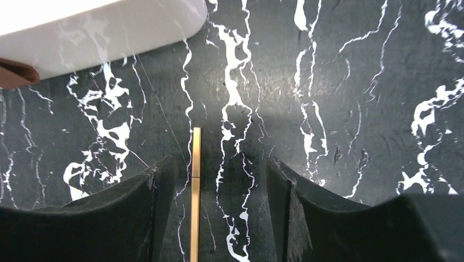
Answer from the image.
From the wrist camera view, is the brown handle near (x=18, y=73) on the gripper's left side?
Yes.
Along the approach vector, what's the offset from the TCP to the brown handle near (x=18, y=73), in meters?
~0.049 m.
